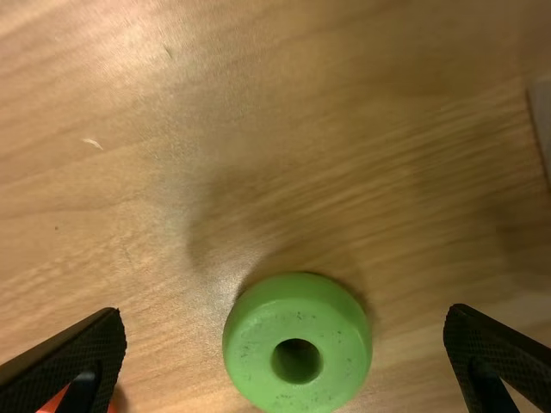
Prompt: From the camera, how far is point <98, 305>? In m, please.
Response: 0.13

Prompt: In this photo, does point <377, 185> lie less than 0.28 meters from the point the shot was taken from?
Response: Yes.

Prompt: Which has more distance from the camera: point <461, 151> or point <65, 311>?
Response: point <65, 311>

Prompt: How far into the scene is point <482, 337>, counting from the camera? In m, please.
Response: 0.07

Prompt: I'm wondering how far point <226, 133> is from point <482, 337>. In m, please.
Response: 0.09

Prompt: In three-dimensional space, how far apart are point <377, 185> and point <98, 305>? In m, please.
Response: 0.12

